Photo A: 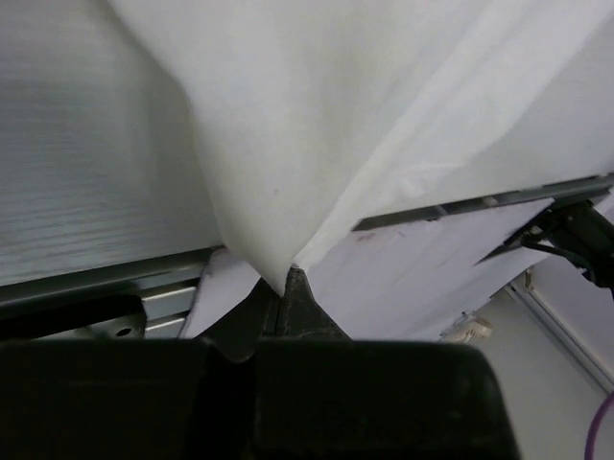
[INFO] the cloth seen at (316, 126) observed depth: 5.1 inches
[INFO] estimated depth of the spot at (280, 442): 1.1 inches
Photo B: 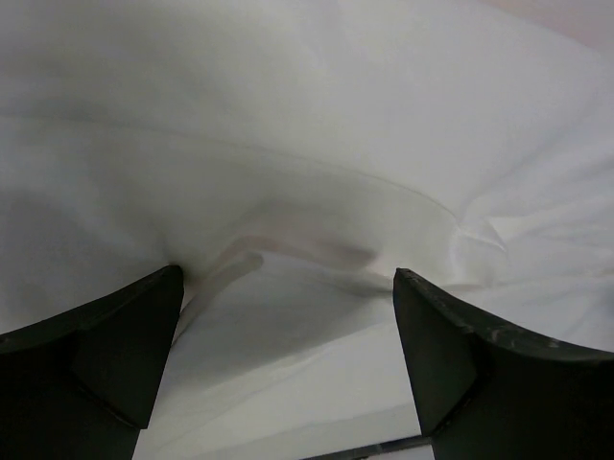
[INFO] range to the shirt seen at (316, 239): 7.0 inches
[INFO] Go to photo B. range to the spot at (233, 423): 8.9 inches
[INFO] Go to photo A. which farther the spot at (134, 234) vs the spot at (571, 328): The spot at (571, 328)
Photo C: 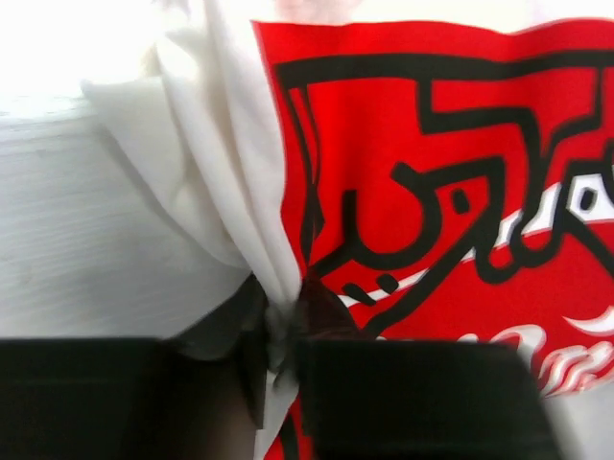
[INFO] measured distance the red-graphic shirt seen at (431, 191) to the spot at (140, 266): 4.3 inches
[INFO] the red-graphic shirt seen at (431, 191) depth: 5.5 inches
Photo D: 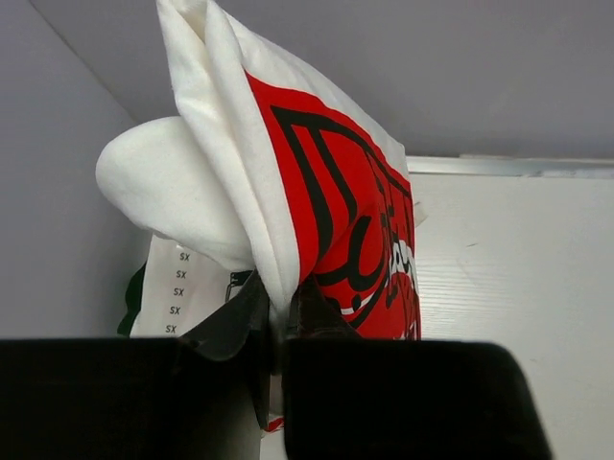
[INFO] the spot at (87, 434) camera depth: 1.2 inches
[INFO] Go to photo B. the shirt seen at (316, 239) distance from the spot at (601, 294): 11.6 inches
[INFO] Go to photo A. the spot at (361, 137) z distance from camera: 5.9 inches
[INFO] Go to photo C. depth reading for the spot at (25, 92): 4.1 inches
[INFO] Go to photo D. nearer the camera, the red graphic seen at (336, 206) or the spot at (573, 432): The red graphic seen at (336, 206)
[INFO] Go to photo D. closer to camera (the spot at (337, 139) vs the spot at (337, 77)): The spot at (337, 139)
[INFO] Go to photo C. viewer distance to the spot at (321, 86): 4.9 inches
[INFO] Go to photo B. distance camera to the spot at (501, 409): 2.7 inches
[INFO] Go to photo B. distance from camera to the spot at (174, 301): 5.5 inches
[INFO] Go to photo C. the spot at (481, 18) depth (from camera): 5.2 inches
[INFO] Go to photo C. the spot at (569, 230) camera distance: 6.3 inches
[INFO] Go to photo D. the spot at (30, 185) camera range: 11.3 inches
